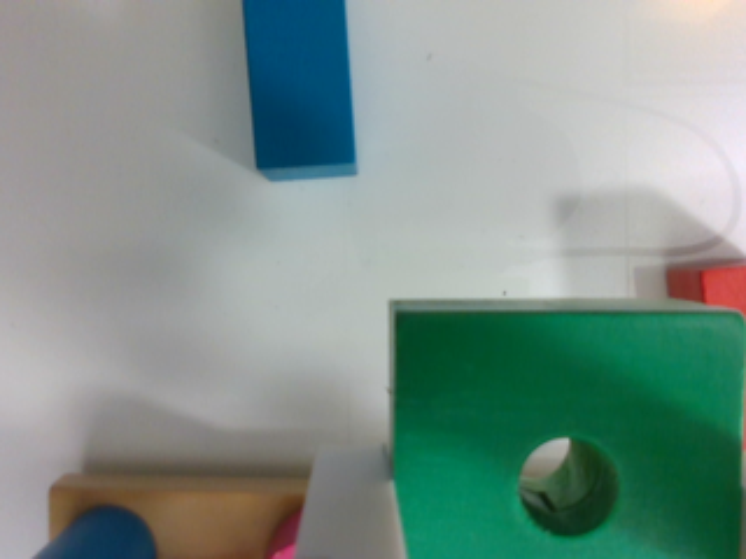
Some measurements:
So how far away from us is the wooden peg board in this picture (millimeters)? 214 mm
